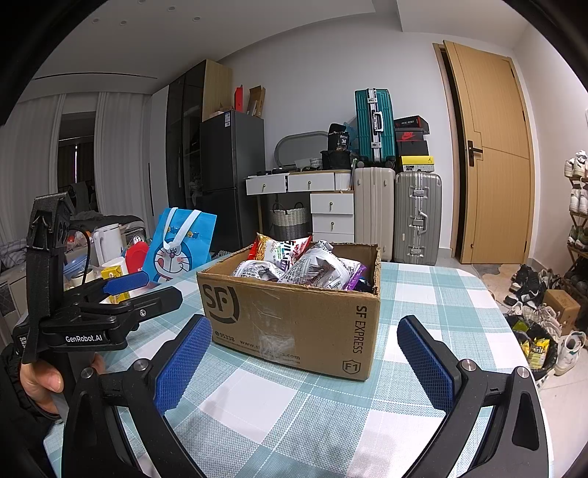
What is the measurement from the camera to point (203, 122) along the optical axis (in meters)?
2.006

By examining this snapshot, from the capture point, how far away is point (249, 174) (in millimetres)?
2176

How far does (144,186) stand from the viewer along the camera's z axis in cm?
272.7

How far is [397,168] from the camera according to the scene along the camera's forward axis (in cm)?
158.9

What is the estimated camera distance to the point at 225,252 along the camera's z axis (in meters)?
2.338

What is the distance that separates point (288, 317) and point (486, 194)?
2140 mm

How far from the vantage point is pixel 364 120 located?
150.1 centimetres

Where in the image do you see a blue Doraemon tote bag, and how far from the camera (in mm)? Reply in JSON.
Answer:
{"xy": [176, 245], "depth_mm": 603}

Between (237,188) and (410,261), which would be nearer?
(410,261)

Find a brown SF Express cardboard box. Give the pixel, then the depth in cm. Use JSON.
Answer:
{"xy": [294, 313], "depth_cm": 20.5}

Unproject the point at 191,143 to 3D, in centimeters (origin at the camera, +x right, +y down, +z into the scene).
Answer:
(-137.2, -134.6, 225.4)

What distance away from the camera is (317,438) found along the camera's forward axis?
14.7 cm

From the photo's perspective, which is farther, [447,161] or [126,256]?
[447,161]

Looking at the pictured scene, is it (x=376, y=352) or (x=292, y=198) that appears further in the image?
(x=292, y=198)

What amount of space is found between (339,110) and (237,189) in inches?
51.18

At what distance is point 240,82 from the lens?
2.166m

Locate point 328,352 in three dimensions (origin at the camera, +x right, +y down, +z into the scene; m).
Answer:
(0.023, 0.094, 0.206)

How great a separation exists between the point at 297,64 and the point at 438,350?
2.837 m

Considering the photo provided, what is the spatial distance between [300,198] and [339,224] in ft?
1.652

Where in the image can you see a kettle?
(108, 241)
